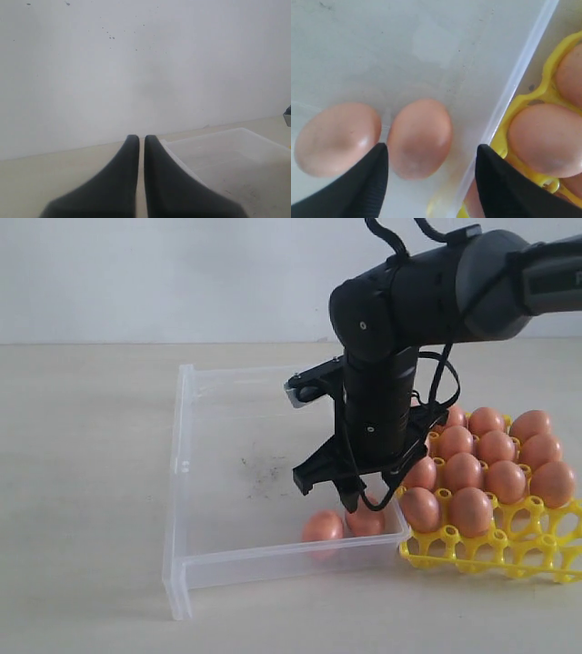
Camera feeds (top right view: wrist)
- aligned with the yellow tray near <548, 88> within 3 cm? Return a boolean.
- False
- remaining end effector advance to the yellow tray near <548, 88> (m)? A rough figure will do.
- 0.03 m.
